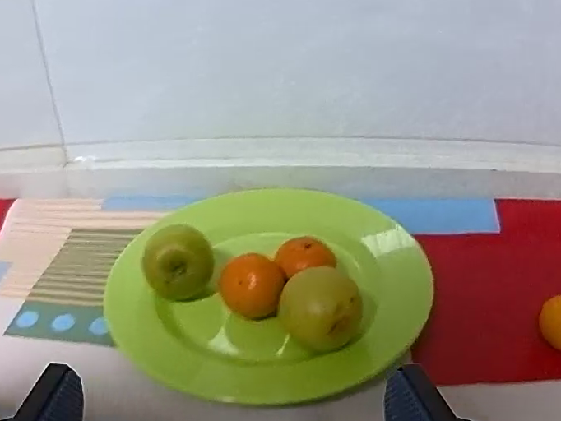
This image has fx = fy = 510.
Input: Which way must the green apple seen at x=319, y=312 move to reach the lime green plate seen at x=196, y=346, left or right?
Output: left
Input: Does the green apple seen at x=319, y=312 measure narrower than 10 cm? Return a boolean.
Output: true
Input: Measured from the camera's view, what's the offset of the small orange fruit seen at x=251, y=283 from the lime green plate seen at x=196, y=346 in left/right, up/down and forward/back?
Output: right: 3.4 cm, then up: 3.9 cm, then forward: 0.2 cm
